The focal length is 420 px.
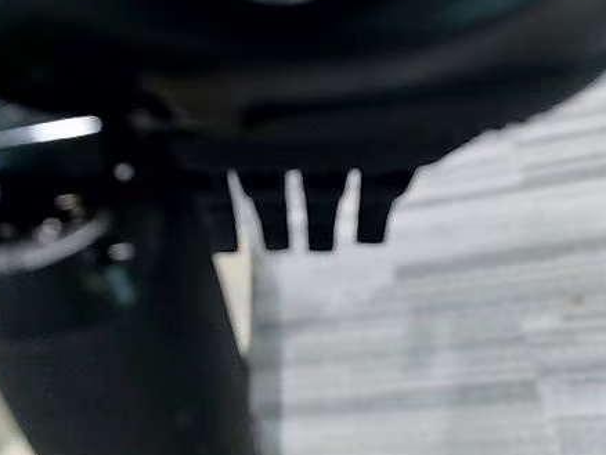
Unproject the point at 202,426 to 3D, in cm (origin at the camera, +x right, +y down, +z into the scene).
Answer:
(-1.7, 3.4, 7.1)

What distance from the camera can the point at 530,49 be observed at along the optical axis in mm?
50

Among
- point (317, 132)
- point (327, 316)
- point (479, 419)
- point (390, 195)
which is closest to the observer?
point (317, 132)

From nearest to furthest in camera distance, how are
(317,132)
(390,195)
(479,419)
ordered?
(317,132)
(390,195)
(479,419)

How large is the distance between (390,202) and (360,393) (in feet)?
1.752

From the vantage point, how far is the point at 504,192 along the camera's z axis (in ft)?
2.229

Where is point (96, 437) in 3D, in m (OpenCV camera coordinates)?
(-0.033, 0.034, 0.066)

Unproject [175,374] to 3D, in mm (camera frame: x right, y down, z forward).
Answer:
(-20, 23, 66)

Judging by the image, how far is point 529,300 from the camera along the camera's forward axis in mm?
582

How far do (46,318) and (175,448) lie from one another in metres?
0.031

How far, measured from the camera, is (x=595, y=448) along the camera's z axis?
47.5cm

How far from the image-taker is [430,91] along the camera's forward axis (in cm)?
5.4

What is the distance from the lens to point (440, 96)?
55 mm

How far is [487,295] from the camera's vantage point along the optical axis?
0.602 metres

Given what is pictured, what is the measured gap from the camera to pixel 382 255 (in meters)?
0.683

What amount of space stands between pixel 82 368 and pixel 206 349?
0.018 meters

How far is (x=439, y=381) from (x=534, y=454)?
138mm

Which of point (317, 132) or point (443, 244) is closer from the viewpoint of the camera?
point (317, 132)

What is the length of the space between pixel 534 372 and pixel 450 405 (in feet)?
0.392

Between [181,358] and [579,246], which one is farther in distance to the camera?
[579,246]

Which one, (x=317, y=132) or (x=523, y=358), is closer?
(x=317, y=132)

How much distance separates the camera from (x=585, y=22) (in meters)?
0.049

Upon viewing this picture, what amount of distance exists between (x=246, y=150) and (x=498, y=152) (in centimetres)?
75.0
